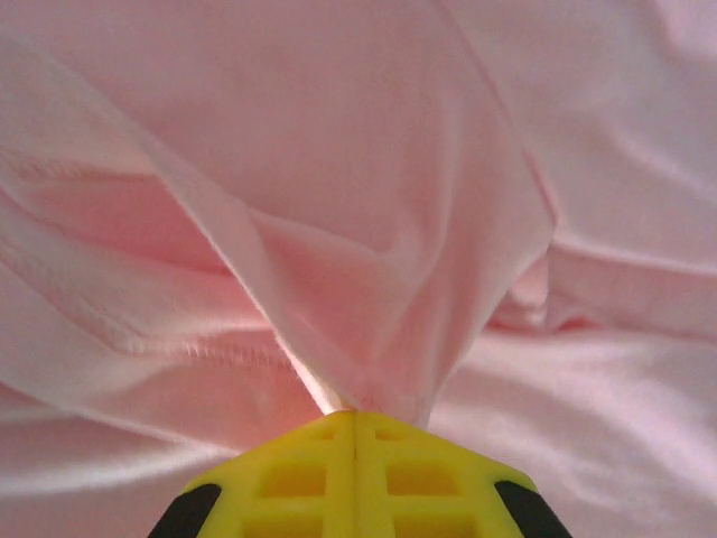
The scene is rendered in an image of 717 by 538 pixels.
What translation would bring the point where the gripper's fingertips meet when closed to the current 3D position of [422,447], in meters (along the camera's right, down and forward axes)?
(0.011, -0.005, -0.019)

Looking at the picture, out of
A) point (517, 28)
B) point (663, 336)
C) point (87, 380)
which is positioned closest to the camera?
point (87, 380)

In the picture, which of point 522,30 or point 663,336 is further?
point 663,336

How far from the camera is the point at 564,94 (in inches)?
5.27

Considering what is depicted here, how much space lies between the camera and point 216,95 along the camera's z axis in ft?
0.35

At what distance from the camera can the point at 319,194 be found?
110 millimetres

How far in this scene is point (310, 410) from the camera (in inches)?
4.43

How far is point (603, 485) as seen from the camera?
6.09 inches

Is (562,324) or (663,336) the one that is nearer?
(562,324)

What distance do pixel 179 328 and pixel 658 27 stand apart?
0.571 feet

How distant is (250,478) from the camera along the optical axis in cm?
6.5

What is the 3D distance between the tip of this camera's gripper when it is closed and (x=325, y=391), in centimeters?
1.4

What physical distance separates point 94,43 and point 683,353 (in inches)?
7.95

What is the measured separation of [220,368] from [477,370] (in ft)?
0.23

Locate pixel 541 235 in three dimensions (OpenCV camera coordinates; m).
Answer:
(0.054, -0.010, 0.124)

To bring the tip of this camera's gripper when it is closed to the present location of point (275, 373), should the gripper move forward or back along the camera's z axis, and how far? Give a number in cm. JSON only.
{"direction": "forward", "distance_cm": 1.9}

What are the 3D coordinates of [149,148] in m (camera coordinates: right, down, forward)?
(-0.046, -0.027, 0.098)

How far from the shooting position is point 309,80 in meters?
0.11

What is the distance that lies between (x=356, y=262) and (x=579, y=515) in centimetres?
12.6

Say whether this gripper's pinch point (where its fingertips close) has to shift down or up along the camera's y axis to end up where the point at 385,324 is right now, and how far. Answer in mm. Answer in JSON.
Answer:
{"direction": "up", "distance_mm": 22}

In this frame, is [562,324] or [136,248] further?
[562,324]

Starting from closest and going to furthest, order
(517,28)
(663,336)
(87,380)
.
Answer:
1. (87,380)
2. (517,28)
3. (663,336)

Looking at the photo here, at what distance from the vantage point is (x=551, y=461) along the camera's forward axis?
0.15 metres

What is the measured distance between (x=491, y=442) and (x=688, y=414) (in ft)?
0.26

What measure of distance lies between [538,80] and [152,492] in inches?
6.14

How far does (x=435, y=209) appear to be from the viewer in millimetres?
114

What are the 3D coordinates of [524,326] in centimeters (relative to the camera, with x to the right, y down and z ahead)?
(4.8, 1.6, 12.2)
